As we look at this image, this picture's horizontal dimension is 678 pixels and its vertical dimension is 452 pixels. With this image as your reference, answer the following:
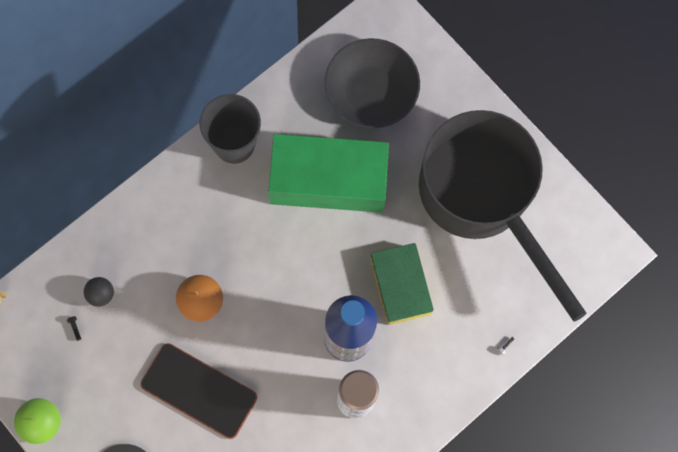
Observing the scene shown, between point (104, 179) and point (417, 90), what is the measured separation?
897 mm

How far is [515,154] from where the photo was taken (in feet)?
5.713

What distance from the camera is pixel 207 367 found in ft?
5.406

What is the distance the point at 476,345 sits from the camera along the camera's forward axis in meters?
1.673

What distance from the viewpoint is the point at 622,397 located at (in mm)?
2539

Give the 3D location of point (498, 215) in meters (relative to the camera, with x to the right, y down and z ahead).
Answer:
(0.237, -0.016, 1.718)

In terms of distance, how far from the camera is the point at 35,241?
2400 mm

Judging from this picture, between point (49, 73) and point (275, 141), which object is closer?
point (275, 141)

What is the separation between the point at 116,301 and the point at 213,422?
0.226 metres

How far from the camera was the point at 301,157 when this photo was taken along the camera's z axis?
1.666 m

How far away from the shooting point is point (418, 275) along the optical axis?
166.3 cm

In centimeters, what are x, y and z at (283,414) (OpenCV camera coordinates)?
(-7.8, 26.6, 164.2)

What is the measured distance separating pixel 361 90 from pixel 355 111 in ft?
0.118

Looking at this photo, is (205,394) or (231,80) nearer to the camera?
(205,394)

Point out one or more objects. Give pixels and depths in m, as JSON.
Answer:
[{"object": "bolt", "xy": [74, 327], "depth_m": 1.656}, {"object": "ball", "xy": [98, 292], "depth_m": 1.637}]

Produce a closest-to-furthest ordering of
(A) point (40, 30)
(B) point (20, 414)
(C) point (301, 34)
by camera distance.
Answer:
(B) point (20, 414) < (A) point (40, 30) < (C) point (301, 34)

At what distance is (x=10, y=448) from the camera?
2481 mm

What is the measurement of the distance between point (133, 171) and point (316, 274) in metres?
0.903
